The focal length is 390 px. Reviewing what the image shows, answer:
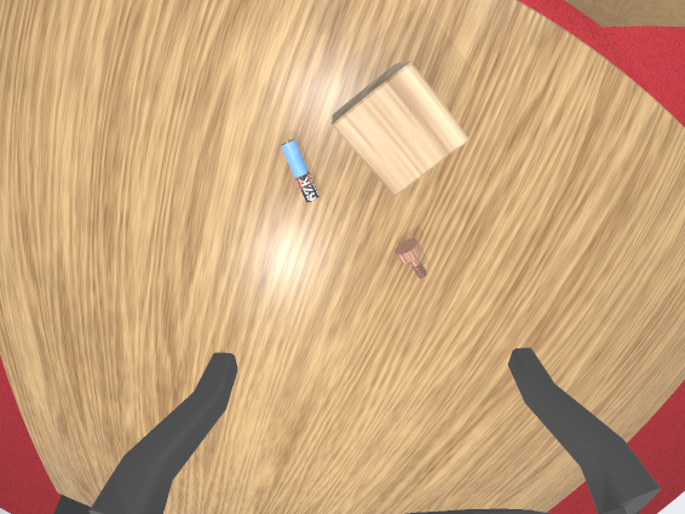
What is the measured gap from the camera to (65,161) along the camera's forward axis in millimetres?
251

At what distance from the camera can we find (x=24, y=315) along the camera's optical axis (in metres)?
0.321

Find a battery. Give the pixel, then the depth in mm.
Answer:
[299,169], 253 mm

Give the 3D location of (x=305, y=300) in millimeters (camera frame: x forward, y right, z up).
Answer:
(314, -30, -35)

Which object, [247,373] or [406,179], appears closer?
[406,179]

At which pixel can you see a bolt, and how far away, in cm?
(412,254), 27.4 cm

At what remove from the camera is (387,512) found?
49.6 cm

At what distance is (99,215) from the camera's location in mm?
274

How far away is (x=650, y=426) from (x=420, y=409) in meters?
2.271

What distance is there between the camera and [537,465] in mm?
455

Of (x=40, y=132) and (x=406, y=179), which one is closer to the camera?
(x=406, y=179)

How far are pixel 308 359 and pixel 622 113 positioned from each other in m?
0.347

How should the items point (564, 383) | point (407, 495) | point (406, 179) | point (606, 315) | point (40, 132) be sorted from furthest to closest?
point (407, 495), point (564, 383), point (606, 315), point (40, 132), point (406, 179)

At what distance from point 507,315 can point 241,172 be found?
254mm

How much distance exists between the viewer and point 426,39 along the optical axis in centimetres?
22.3

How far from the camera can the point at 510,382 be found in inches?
14.42

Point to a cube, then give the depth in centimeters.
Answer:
(398, 127), 19.9 centimeters

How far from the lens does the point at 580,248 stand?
295mm

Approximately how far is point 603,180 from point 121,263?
16.15 inches

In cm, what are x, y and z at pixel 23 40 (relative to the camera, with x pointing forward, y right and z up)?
(20.1, -25.4, 17.6)
